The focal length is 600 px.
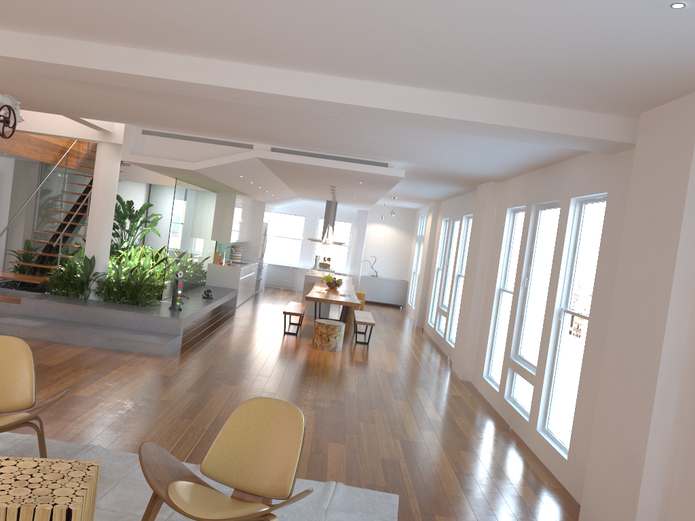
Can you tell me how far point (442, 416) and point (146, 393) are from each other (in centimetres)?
296

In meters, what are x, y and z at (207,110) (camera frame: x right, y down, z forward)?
(-1.30, -1.39, 5.59)

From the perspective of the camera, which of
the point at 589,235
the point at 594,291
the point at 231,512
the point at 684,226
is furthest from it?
the point at 589,235

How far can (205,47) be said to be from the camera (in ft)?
12.6

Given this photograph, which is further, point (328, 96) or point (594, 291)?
point (594, 291)

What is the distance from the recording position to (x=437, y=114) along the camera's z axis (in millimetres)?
4147

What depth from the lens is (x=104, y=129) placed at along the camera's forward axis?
801cm

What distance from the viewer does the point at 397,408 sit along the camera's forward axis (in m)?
6.35

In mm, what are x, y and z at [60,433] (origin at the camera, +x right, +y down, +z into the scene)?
(-2116, 1277, 4431)

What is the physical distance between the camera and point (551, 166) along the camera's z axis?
6.03 m

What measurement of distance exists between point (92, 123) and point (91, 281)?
2215mm

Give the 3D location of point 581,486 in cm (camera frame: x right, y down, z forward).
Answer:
(172, 166, 444)

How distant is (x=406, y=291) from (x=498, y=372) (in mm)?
9198

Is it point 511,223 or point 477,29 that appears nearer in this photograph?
point 477,29

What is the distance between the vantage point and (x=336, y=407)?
19.9 ft

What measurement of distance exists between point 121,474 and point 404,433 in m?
2.58

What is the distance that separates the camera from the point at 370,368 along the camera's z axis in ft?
26.6

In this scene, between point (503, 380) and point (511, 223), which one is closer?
point (503, 380)

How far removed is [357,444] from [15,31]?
4006 millimetres

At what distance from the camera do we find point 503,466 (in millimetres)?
5014

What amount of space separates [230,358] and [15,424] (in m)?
4.12

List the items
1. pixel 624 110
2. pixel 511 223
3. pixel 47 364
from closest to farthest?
pixel 624 110, pixel 47 364, pixel 511 223

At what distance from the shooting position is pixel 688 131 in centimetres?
342
